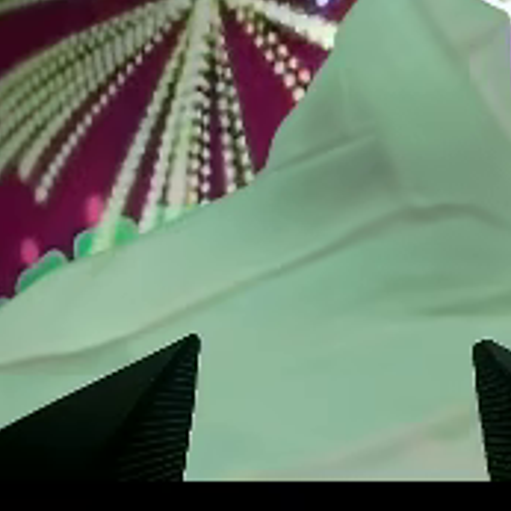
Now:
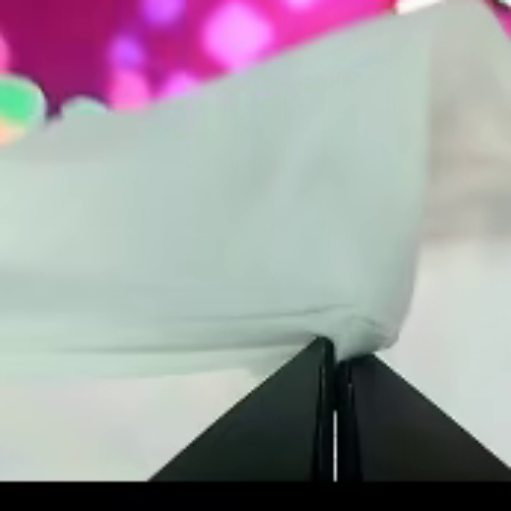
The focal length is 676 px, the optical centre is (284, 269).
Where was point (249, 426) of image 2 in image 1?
on the gripper
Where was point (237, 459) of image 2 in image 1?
on the gripper
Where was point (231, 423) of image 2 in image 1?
on the gripper
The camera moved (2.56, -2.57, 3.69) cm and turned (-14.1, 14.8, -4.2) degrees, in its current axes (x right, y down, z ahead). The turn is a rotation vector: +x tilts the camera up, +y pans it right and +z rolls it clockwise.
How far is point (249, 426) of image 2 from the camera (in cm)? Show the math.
Same point in image 1: it moves with the camera, so can't triangulate
Depth by eye ~ 12.1 cm
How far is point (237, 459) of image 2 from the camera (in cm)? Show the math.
Same point in image 1: it moves with the camera, so can't triangulate
Depth by eye ~ 10.8 cm
